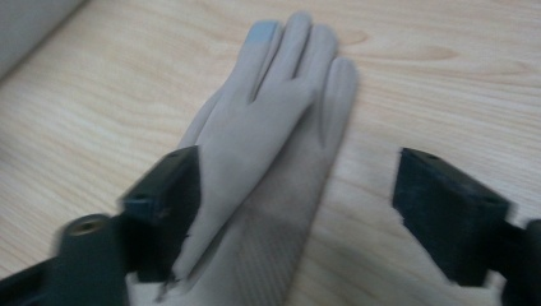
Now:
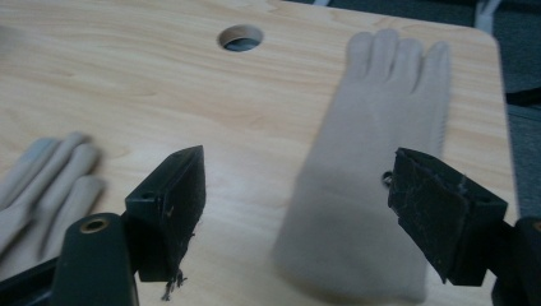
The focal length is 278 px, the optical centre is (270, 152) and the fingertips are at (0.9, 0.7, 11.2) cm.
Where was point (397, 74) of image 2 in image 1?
out of view
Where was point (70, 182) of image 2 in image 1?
[326, 64]
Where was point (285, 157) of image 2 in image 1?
out of view
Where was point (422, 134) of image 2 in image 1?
out of view
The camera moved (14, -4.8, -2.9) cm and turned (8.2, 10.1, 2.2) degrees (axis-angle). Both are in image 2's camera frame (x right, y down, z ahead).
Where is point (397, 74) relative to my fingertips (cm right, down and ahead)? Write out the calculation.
Same point in image 1: out of view, so can't triangulate
Depth: about 23.0 cm
Right of the camera = (x - centre x) * depth / focal length = (397 - 270) * 23.0 / 278 = 10.5 cm
Down from the camera = (y - centre y) * depth / focal length = (74 - 152) * 23.0 / 278 = -6.5 cm
From the fingertips = (right, down, depth) - fingertips = (10.5, -6.5, 23.0) - (0.9, 0.7, 11.2) = (9.6, -7.2, 11.8) cm
Between the fingers? no
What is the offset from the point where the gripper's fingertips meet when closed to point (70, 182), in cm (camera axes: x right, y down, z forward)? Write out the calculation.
Same point in image 1: (326, 64)
Lens distortion: small
With the camera's turn undone = (326, 64) rotated by (-8.2, -10.1, -2.2) degrees = (273, 106)
Disparity in x = 273 - 70 = 203 px
Pixels from centre = 273 - 270 = 3 px
Depth = (focal length * move right - pixels from centre * move ahead) / disparity = (278 * 14 - 3 * (-2.9)) / 203 = (3892 - (-8.7)) / 203 = 3900.7 / 203 = 19.2 cm
Right of the camera = (x - centre x) * depth / focal length = (70 - 270) * 19.2 / 278 = -13.8 cm
Down from the camera = (y - centre y) * depth / focal length = (182 - 152) * 19.2 / 278 = 2.1 cm
From the fingertips = (right, down, depth) - fingertips = (-13.8, 2.1, 19.2) - (0.9, 0.7, 11.2) = (-14.7, 1.4, 8.0) cm
Between the fingers? no
